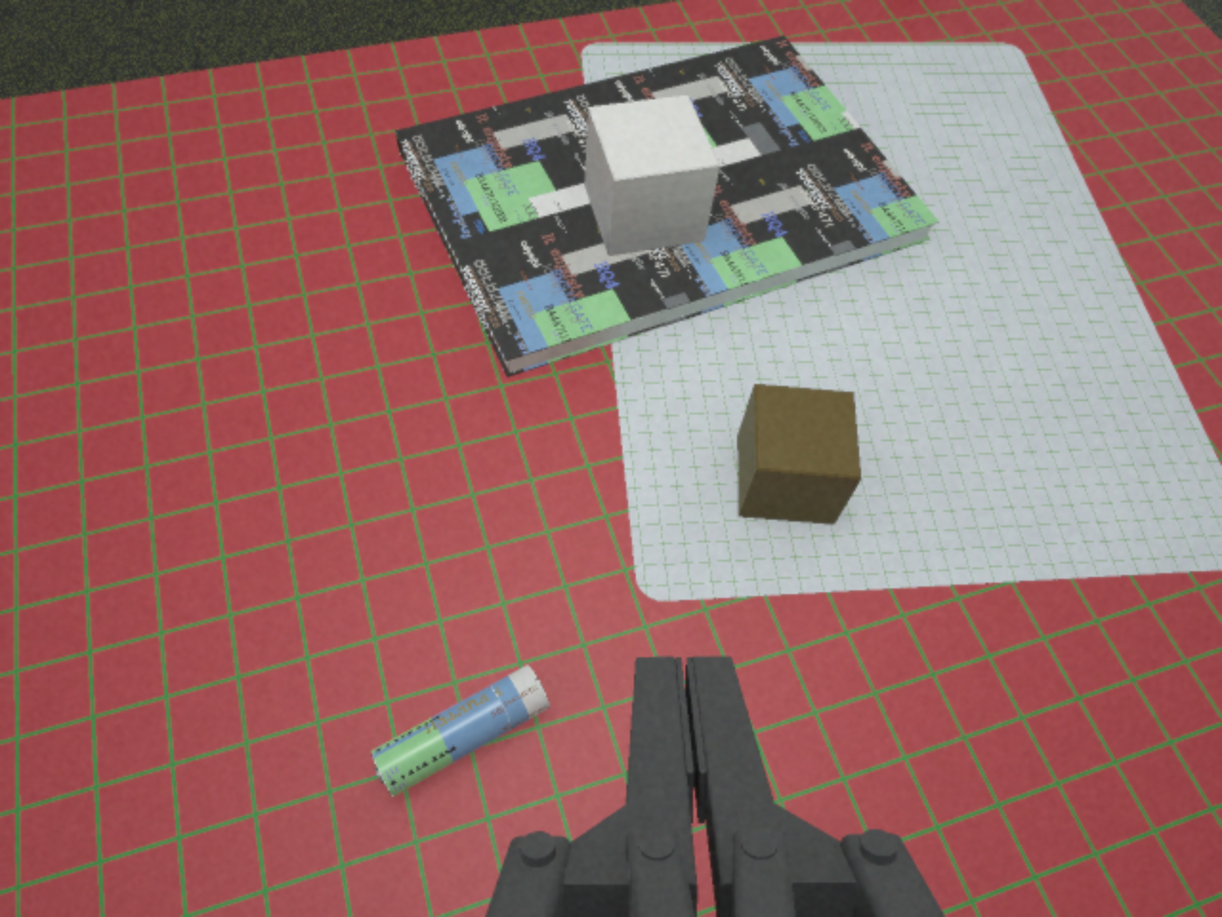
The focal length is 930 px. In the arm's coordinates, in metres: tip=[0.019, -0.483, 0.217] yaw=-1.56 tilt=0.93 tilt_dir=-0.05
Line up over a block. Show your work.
Block: pixel (797, 453)
Where the gripper would land if lowered vertically: (613, 850)
Offset right in the picture ≈ 0.073 m
Offset up in the picture ≈ 0.144 m
Picture right, in the arm's axes = (cos(yaw), sin(yaw)) = (cos(-1.56), sin(-1.56)) = (0.011, -1.000)
Picture up, in the arm's axes = (-sin(yaw), cos(yaw)) = (1.000, 0.011)
Move = offset right · picture right + offset up · picture up = 0.073 · (0.011, -1.000) + 0.144 · (1.000, 0.011) = (0.145, -0.071) m
Goal = tip + move = (0.019, -0.483) + (0.145, -0.071) = (0.164, -0.554) m
Distance to move = √(0.145² + (-0.071)²) = 0.161 m
Already lined up (within 0.02 m)? 0.161 ≥ 0.02, so no
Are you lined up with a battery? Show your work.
Battery: pixel (459, 730)
Where the gripper would land if lowered vertically: (613, 850)
Offset right in the picture ≈ -0.058 m
Offset up in the picture ≈ 0.038 m
Picture right, in the arm's axes = (cos(yaw), sin(yaw)) = (cos(-1.56), sin(-1.56)) = (0.011, -1.000)
Picture up, in the arm's axes = (-sin(yaw), cos(yaw)) = (1.000, 0.011)
Move = offset right · picture right + offset up · picture up = -0.058 · (0.011, -1.000) + 0.038 · (1.000, 0.011) = (0.037, 0.058) m
Goal = tip + move = (0.019, -0.483) + (0.037, 0.058) = (0.056, -0.425) m
Distance to move = √(0.037² + 0.058²) = 0.069 m
Lined up (within 0.02 m)? 0.069 ≥ 0.02, so no
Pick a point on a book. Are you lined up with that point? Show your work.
Book: pixel (758, 230)
Where the gripper would land if lowered vertically: (613, 850)
Offset right in the picture ≈ 0.075 m
Offset up in the picture ≈ 0.296 m
Picture right, in the arm's axes = (cos(yaw), sin(yaw)) = (cos(-1.56), sin(-1.56)) = (0.011, -1.000)
Picture up, in the arm's axes = (-sin(yaw), cos(yaw)) = (1.000, 0.011)
Move = offset right · picture right + offset up · picture up = 0.075 · (0.011, -1.000) + 0.296 · (1.000, 0.011) = (0.297, -0.072) m
Goal = tip + move = (0.019, -0.483) + (0.297, -0.072) = (0.316, -0.555) m
Distance to move = √(0.297² + (-0.072)²) = 0.306 m
Lined up (within 0.02 m)? 0.306 ≥ 0.02, so no
